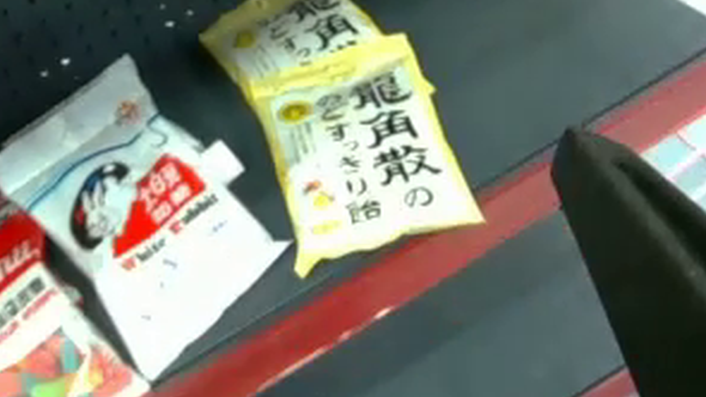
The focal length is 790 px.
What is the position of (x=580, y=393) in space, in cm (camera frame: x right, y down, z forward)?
(23.6, 20.9, 90.6)

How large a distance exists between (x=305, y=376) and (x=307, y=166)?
1.340 ft

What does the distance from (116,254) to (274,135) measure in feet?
0.515

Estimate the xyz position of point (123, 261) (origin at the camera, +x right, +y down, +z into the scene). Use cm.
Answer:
(-16.3, 4.6, 54.1)

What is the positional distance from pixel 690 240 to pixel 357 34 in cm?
58.1

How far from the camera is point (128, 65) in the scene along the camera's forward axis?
64.5 centimetres

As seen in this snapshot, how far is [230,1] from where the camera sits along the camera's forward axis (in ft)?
2.335

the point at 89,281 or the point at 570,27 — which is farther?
the point at 570,27

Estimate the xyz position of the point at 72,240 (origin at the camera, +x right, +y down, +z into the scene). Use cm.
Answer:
(-20.4, 3.1, 54.8)

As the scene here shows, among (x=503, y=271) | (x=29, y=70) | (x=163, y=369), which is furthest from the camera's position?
(x=503, y=271)

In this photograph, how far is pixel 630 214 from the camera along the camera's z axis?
0.363 ft

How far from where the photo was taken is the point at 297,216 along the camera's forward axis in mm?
568

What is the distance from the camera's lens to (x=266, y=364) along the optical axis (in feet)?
1.831

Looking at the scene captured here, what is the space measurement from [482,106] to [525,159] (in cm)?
5.9

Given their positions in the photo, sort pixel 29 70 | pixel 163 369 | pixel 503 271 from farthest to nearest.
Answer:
pixel 503 271 → pixel 29 70 → pixel 163 369

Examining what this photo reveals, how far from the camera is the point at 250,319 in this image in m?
0.546

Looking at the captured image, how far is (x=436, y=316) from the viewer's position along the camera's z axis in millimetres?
957

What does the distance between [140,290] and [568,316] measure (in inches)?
22.36

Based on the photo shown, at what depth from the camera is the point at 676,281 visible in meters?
0.101

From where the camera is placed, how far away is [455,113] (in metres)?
0.637

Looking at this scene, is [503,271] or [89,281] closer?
[89,281]

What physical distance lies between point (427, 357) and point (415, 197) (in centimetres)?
41.2

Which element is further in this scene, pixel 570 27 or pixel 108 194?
pixel 570 27
